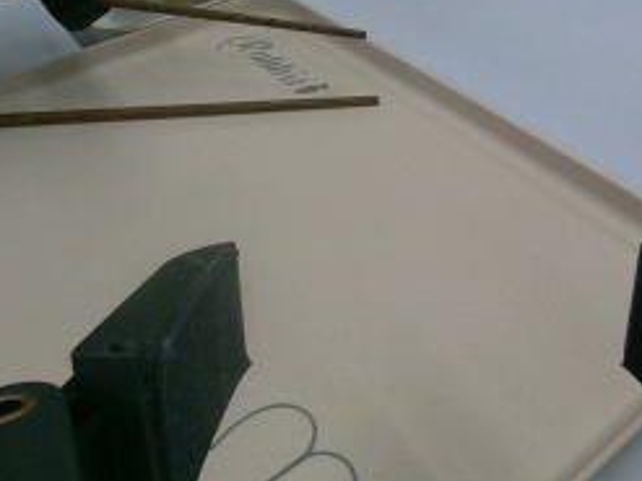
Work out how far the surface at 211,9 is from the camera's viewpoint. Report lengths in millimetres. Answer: 425
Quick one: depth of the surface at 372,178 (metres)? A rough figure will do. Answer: 0.27
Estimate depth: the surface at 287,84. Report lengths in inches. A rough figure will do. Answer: 14
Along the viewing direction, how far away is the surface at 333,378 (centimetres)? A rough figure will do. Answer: 20
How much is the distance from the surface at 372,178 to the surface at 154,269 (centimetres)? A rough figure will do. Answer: 11
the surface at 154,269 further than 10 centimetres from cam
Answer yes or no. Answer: Yes
